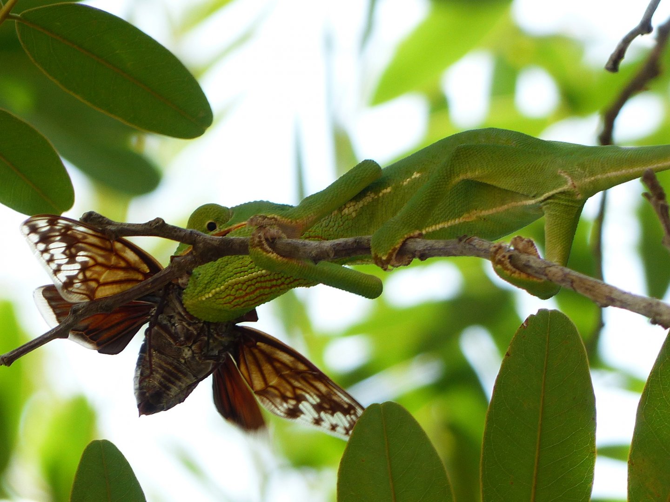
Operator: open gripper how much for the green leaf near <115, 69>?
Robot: 1.7 cm
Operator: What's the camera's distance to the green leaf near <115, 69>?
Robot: 20.1 cm
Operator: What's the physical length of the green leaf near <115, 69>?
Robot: 4.2 cm
